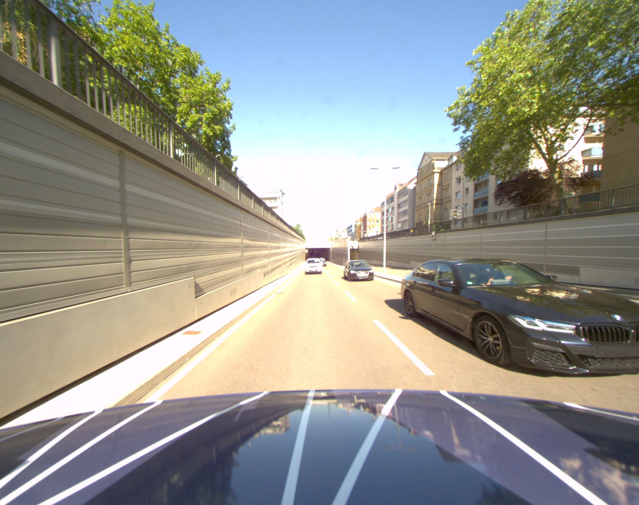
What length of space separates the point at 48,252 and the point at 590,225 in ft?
65.3

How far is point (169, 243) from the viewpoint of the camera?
484cm

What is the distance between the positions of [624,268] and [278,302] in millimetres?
15647

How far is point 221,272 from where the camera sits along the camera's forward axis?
753cm

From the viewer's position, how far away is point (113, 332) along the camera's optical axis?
3.36 metres

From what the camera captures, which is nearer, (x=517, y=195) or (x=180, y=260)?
(x=180, y=260)

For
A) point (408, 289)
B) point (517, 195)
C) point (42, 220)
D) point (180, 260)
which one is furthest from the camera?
point (517, 195)

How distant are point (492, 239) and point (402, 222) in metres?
60.6

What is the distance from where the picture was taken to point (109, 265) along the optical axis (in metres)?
3.40

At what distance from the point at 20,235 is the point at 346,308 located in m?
7.36

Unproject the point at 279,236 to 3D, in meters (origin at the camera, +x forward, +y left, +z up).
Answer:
(20.34, 3.21, 1.25)

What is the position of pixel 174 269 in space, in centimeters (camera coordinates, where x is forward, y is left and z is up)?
(500, 291, -34)

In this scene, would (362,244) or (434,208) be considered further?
(362,244)

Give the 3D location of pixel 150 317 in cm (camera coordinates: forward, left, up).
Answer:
(413, 283, -108)

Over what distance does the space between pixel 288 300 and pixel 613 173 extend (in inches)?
1331

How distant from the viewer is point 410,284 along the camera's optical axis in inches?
254

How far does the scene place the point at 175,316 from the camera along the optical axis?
192 inches

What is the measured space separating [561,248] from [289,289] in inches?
619

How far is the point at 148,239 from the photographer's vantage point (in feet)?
13.9

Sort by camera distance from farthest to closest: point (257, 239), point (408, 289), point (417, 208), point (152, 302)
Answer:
point (417, 208) → point (257, 239) → point (408, 289) → point (152, 302)

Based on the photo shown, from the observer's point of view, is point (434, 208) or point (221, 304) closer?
point (221, 304)

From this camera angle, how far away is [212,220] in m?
6.92

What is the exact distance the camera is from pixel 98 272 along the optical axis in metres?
3.24
